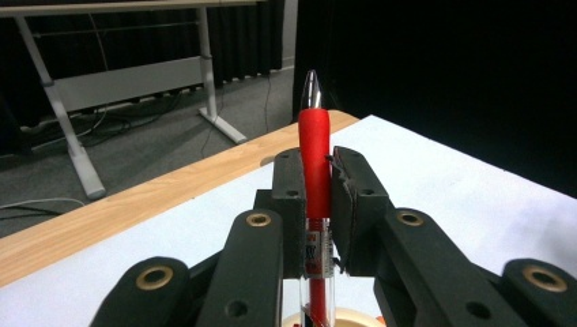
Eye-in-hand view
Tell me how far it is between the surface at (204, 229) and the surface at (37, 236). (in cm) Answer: ~20 centimeters
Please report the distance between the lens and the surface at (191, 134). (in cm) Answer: Around 176 centimeters.
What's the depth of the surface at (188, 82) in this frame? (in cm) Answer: It's roughly 171 centimeters from the lens.
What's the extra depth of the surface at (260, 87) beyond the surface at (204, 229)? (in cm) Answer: 210 centimeters farther.
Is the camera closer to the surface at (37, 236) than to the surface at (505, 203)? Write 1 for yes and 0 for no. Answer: 1
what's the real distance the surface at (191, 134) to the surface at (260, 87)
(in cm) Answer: 88 centimeters
